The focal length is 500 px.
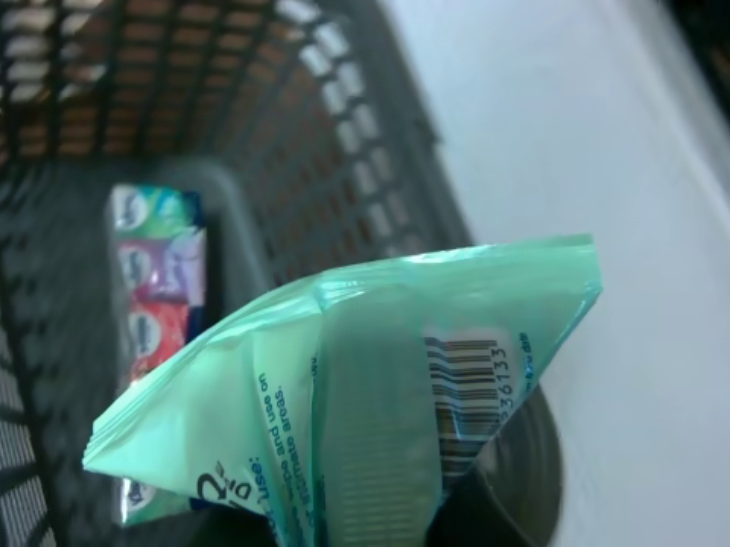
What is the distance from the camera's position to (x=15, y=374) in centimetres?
37.3

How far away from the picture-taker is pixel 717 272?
378 millimetres

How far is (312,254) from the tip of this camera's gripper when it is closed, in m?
0.345

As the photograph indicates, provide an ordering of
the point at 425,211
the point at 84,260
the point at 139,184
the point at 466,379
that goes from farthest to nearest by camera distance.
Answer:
the point at 139,184, the point at 84,260, the point at 425,211, the point at 466,379

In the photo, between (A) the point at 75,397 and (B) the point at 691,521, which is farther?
(B) the point at 691,521

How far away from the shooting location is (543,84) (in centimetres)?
44.3

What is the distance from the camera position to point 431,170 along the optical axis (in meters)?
0.340

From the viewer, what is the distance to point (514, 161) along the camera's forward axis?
1.586 feet

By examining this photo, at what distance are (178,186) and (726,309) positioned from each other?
1.580ft

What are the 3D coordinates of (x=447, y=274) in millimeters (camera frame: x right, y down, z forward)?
(13, 0, 79)

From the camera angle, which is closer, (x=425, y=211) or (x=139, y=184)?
(x=425, y=211)

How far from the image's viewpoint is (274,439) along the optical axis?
73 mm

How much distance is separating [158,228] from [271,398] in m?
0.373

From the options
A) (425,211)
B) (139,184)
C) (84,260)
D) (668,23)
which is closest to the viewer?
(425,211)

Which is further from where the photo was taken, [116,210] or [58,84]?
[116,210]

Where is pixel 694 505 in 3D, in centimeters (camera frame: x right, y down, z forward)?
(29.0, 20.5, 43.4)

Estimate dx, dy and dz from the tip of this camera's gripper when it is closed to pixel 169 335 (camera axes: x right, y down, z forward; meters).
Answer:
(-0.148, 0.013, 0.280)

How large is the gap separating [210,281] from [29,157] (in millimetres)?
179

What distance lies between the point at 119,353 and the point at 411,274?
0.405 meters

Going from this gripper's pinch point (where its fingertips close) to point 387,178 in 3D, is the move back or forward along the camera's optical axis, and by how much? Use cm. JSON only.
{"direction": "forward", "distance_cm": 26.1}

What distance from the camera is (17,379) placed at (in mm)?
372

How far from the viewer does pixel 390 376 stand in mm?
74

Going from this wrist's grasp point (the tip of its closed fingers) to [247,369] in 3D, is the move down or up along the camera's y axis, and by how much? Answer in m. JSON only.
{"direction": "up", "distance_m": 0.019}

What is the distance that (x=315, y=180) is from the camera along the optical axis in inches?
16.36

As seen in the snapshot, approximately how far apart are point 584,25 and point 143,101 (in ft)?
1.208

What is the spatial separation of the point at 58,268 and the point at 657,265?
50.0cm

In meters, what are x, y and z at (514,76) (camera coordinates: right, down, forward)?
(0.141, -0.186, 0.464)
